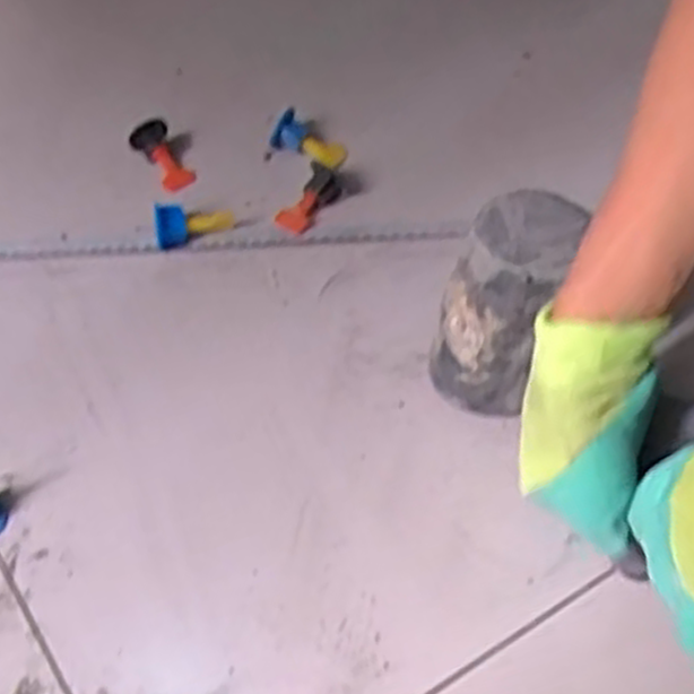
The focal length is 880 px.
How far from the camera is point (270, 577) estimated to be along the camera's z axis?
1.594ft

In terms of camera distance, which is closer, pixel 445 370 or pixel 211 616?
pixel 211 616

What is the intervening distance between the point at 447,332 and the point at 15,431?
27.7cm

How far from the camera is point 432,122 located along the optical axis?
743mm

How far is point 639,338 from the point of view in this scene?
1.392 ft

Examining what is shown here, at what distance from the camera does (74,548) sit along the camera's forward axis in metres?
0.496

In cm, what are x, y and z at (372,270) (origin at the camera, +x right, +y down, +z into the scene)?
(1.6, -5.1, 62.5)

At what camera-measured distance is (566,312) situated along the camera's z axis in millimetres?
419

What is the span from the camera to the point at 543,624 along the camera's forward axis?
0.475 metres

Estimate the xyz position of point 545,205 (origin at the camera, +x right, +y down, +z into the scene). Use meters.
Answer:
(0.103, -0.073, 0.496)

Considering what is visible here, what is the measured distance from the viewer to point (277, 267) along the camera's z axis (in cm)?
62.6

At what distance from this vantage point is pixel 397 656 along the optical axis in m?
0.462

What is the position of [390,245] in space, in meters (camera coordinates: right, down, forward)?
(0.029, -0.070, 0.640)

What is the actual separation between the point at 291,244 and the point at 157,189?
11.8cm

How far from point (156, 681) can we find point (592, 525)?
239mm

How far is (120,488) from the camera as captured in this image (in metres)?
0.525

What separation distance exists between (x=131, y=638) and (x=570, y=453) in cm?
25.1

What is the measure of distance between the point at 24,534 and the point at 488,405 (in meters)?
0.286

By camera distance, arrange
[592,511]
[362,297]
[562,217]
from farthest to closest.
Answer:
1. [362,297]
2. [562,217]
3. [592,511]

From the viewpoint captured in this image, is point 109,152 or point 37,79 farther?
point 37,79

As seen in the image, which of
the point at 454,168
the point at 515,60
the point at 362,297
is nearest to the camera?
the point at 362,297

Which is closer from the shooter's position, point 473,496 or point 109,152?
point 473,496

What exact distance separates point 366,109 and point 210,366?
0.920ft
